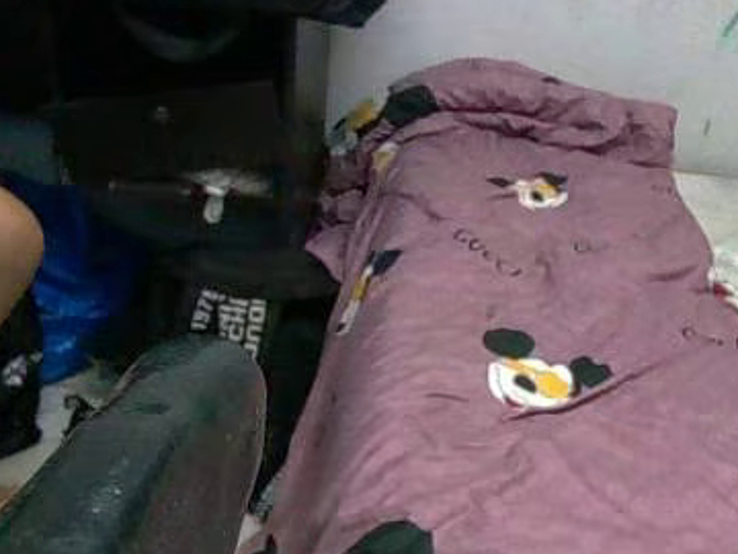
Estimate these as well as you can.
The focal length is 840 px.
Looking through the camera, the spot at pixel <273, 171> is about 111.0cm away.
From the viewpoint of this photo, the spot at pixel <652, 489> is 62.5cm away.
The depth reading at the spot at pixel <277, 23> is 101.6cm.
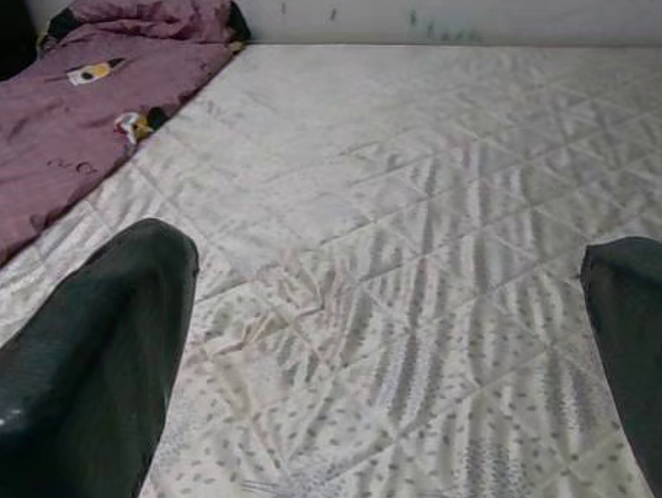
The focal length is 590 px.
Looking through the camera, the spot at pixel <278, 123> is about 102.8cm away.
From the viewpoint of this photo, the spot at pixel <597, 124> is 94.0cm away.
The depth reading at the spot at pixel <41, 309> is 7.0cm.
